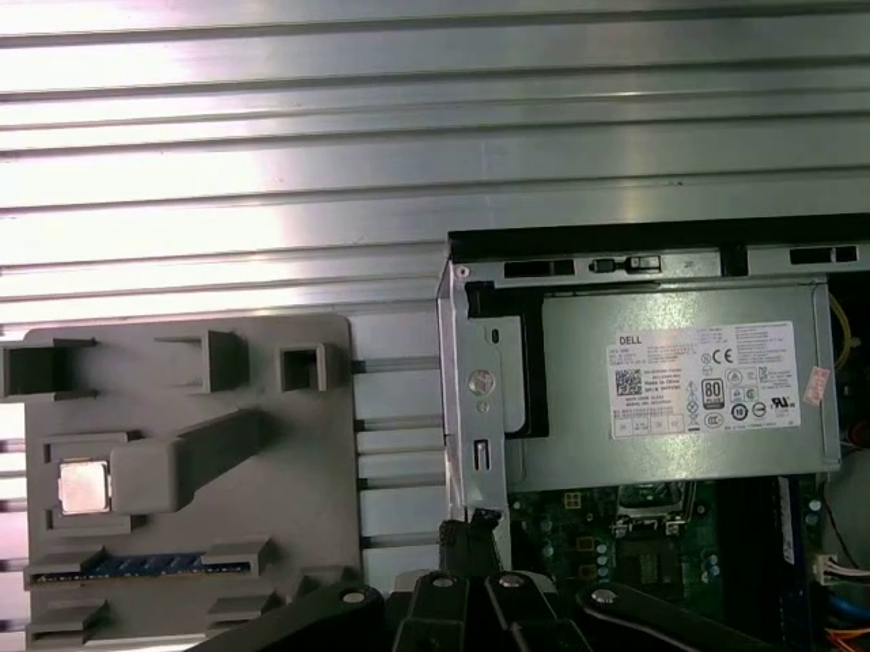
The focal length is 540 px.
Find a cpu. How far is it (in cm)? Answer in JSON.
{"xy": [86, 486], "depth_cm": 34.4}
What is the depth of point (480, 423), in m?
0.20
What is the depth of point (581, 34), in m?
0.38
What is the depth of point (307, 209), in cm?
37.3
